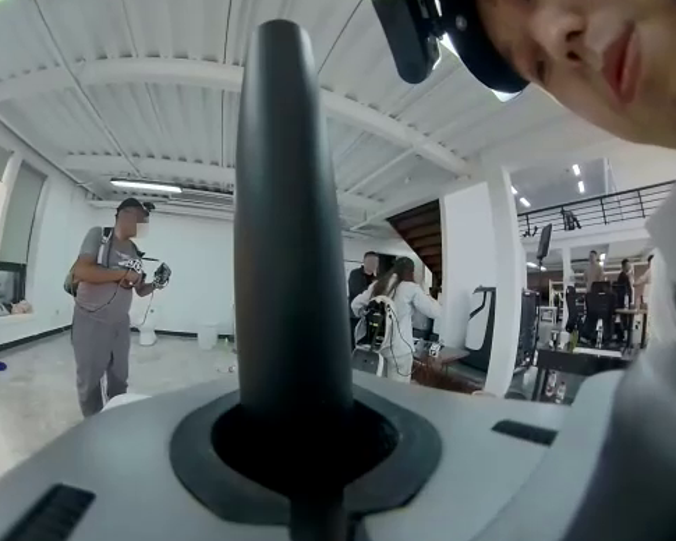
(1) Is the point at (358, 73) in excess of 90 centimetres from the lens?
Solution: Yes.
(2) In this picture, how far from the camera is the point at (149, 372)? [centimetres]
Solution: 181.0 centimetres.
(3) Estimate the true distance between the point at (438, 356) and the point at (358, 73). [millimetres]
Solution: 2364 millimetres.
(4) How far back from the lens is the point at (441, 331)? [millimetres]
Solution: 2864 millimetres.
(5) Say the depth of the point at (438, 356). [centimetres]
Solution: 171.5 centimetres.
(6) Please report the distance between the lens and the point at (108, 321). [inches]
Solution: 31.2 inches.
